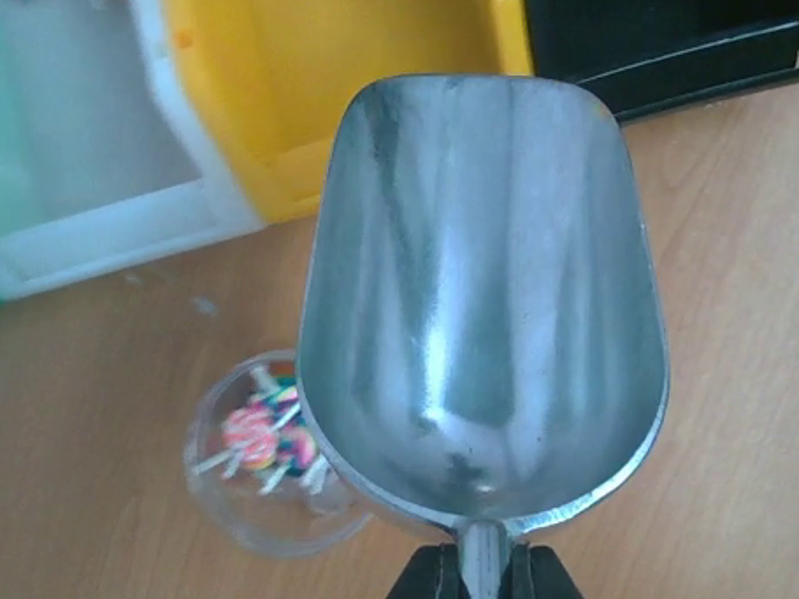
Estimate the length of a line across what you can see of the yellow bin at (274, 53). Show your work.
True span ≈ 12.1 cm
Edges: (180, 74), (522, 2)
Apparent span = √((522 - 180)² + (74 - 2)²) = 349 px
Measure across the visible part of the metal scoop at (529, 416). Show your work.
True span ≈ 5.3 cm
Edges: (308, 416), (661, 416)
Apparent span = 661 - 308 = 353 px
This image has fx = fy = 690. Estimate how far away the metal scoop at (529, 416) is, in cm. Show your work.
Distance = focal length · true span / apparent span = 690 · 5.3 / 353 = 10.4 cm
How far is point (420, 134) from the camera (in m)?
0.13
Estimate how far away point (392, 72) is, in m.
0.32
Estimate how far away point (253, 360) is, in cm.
32.7
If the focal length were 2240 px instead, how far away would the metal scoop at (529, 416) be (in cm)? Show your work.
Distance = focal length · true span / apparent span = 2240 · 5.3 / 353 = 33.6 cm
